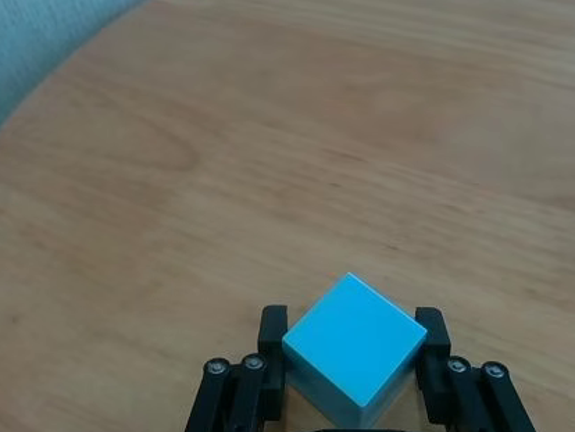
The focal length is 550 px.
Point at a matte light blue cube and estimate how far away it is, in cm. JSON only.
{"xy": [353, 346], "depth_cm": 15.4}
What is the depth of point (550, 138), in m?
0.243
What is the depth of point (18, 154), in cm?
25.4
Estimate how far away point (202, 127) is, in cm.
26.0
